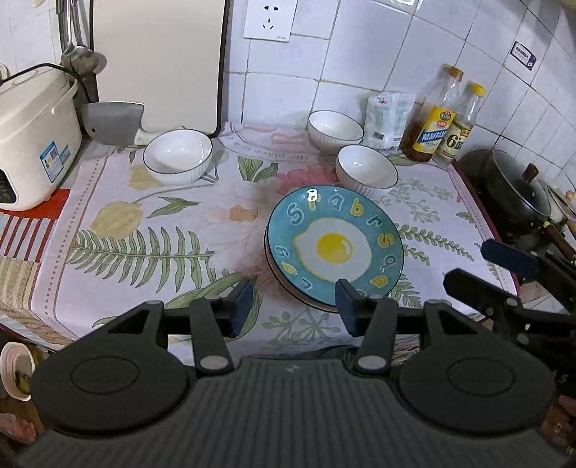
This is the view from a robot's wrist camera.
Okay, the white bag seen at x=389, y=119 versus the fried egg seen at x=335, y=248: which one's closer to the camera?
The fried egg.
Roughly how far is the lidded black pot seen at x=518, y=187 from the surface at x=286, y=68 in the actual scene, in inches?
~25.0 in.
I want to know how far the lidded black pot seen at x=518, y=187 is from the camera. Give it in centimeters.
~50.7 cm.
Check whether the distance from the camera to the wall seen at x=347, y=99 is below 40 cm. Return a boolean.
False
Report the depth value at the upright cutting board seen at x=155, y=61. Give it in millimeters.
~388 mm.
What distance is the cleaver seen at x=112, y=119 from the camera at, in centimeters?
~43.7 cm.
